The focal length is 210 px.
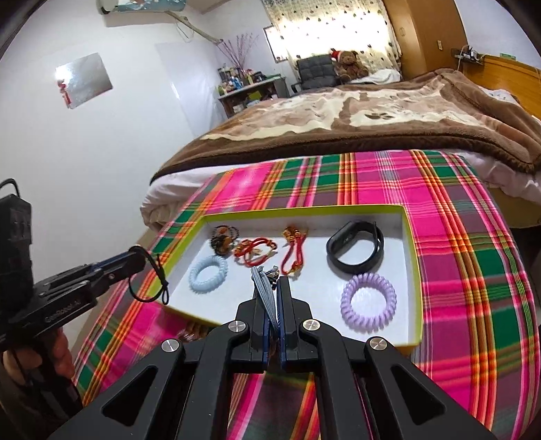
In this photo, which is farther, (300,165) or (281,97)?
(281,97)

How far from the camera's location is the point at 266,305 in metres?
0.095

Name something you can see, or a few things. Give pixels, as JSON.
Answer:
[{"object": "cord", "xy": [157, 277]}, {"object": "black band", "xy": [354, 251]}, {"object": "grey-blue wire bracelet", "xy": [263, 291]}, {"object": "purple coil tie", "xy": [368, 300]}, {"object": "light blue coil tie", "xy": [207, 274]}]

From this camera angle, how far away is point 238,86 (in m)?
2.219

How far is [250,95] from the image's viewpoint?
2.302 meters

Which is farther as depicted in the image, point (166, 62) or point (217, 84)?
point (217, 84)

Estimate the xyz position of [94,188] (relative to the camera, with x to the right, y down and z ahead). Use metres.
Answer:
(-1.166, -0.225, 1.058)

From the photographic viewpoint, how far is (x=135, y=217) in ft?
4.496

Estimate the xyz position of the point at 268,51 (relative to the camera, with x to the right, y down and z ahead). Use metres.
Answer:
(-0.031, -2.098, 2.052)

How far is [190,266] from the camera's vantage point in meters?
0.284

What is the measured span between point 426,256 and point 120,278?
0.290m

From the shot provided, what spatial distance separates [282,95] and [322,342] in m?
2.541

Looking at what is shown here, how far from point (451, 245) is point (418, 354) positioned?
4.96 inches

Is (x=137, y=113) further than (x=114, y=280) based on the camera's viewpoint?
Yes

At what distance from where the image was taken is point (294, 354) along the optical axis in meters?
0.065

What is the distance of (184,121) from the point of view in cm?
179.6

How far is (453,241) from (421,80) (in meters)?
1.762

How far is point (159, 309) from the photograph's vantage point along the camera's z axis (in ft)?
0.781
